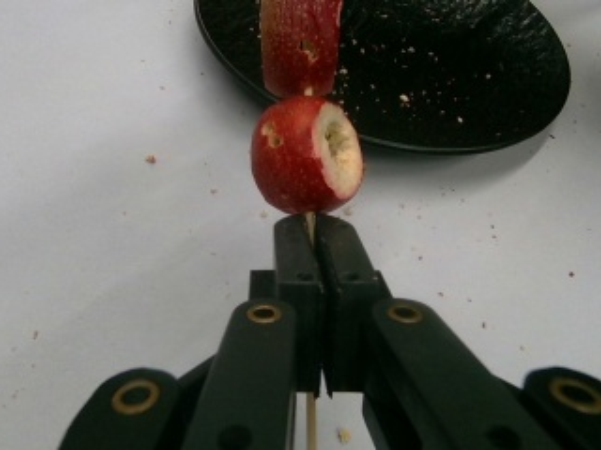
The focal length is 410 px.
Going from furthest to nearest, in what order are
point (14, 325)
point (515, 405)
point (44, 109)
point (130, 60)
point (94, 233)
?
point (130, 60), point (44, 109), point (94, 233), point (14, 325), point (515, 405)

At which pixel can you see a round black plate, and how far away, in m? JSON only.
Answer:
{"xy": [451, 64], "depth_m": 0.238}

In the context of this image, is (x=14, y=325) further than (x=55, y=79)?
No

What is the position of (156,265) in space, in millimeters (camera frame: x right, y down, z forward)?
(-55, 15, 151)

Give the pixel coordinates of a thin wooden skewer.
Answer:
(308, 422)

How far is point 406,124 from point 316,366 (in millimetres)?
144

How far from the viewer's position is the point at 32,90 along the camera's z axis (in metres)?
0.186

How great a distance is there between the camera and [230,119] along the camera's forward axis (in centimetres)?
19.8

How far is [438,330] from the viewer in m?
0.068

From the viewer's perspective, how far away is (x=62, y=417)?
11.9 cm

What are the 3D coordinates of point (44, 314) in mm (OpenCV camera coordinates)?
(-88, 31, 134)

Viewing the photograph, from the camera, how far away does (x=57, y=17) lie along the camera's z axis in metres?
0.216

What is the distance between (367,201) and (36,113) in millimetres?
157

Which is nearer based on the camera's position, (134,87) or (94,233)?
(94,233)

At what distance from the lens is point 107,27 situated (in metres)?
0.220

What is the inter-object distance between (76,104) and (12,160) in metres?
0.041

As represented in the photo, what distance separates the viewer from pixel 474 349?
0.156 m

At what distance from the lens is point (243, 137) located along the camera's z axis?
19.3 centimetres

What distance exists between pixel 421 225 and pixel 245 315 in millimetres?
130
